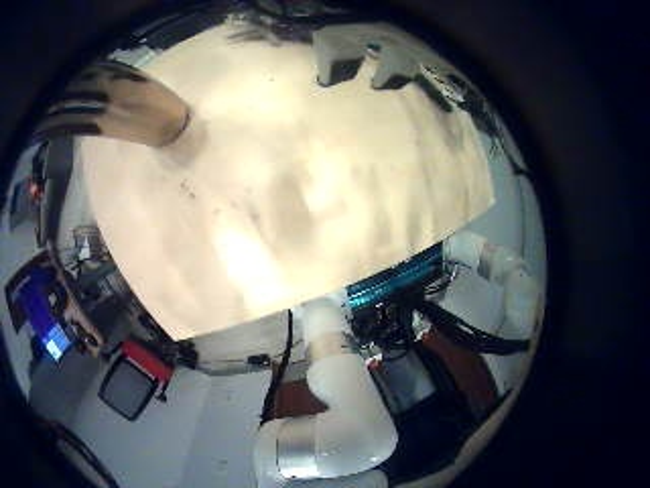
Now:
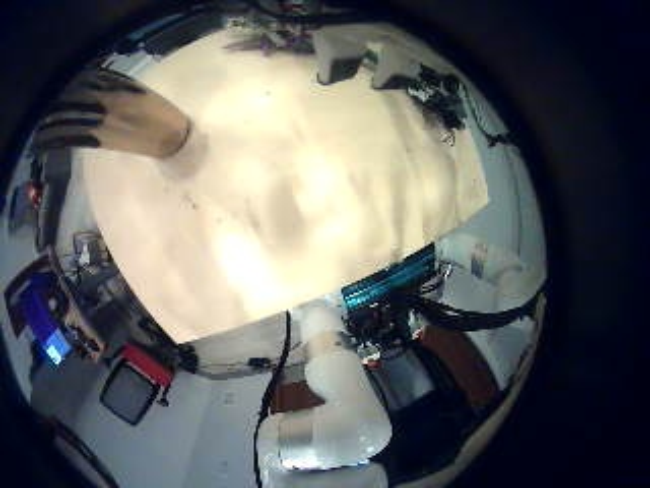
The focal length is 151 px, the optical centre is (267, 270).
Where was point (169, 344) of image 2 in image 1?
[169, 341]
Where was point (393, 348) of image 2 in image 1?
[395, 349]
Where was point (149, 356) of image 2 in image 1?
[148, 352]
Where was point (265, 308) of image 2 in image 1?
[266, 306]
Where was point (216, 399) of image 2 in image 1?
[215, 395]
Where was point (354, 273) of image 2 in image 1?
[359, 272]
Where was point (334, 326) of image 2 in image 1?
[337, 326]
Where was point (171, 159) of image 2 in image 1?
[170, 147]
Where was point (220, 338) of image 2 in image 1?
[220, 335]
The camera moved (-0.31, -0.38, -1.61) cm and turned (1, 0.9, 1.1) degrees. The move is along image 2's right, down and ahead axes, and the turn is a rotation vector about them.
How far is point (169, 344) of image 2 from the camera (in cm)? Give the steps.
Same point in image 1: (169, 341)
Lens distortion: too large to triangulate
Depth ≈ 135.0 cm
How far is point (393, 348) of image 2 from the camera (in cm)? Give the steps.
Same point in image 1: (395, 349)
Lens distortion: too large to triangulate
Depth ≈ 48.9 cm
